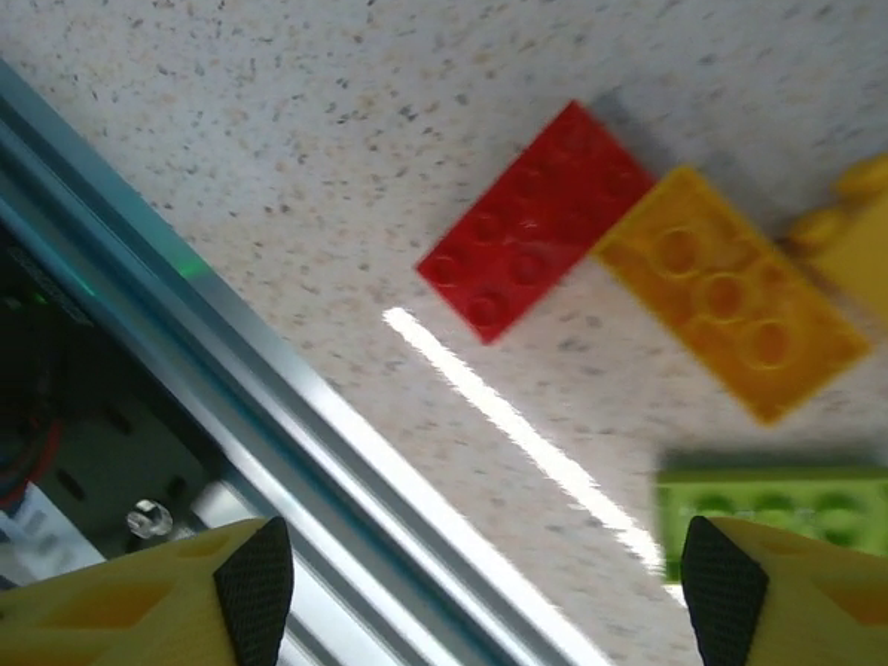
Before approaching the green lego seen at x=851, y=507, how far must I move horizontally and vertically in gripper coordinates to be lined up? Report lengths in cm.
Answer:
right 9.8; down 3.8
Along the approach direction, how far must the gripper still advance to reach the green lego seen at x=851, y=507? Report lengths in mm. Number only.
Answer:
50
